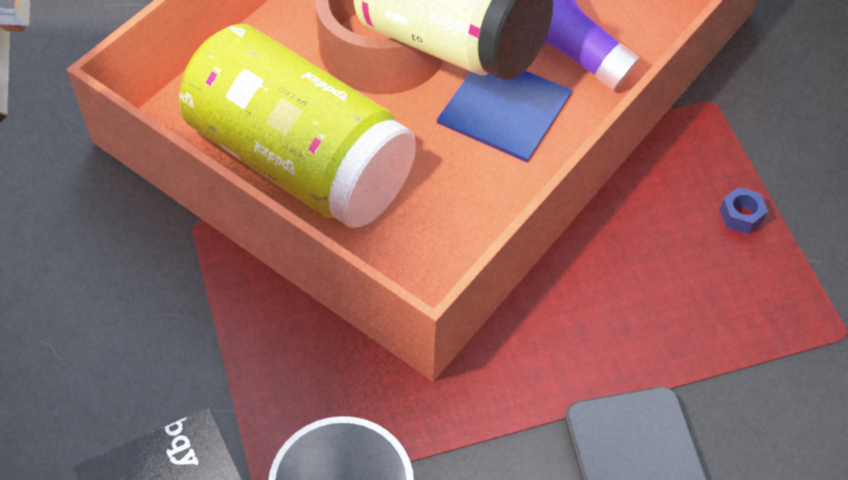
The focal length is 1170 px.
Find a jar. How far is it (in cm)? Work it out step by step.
Location: (296, 125)
Opposite edges: (194, 55), (398, 191)
Span in the image = sqrt((398 - 194)**2 + (191 - 55)**2) = 245 px
Physical span ~ 15.8 cm
Depth = focal length * physical span / span in the image = 1170 * 15.8 / 245 = 75.5 cm
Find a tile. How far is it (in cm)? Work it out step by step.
Location: (505, 111)
Opposite edges: (460, 87), (550, 126)
Span in the image = sqrt((550 - 460)**2 + (126 - 87)**2) = 98 px
Physical span ~ 7.1 cm
Depth = focal length * physical span / span in the image = 1170 * 7.1 / 98 = 84.8 cm
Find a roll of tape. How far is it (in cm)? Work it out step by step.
Location: (368, 55)
Opposite edges: (317, 21), (415, 86)
Span in the image = sqrt((415 - 317)**2 + (86 - 21)**2) = 118 px
Physical span ~ 8.3 cm
Depth = focal length * physical span / span in the image = 1170 * 8.3 / 118 = 82.3 cm
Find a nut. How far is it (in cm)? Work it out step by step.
Location: (747, 202)
Opposite edges: (721, 204), (764, 216)
Span in the image = sqrt((764 - 721)**2 + (216 - 204)**2) = 45 px
Physical span ~ 2.9 cm
Depth = focal length * physical span / span in the image = 1170 * 2.9 / 45 = 75.4 cm
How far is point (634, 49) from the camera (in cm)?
86.8
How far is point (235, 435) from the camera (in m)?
0.698
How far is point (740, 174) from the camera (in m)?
0.809
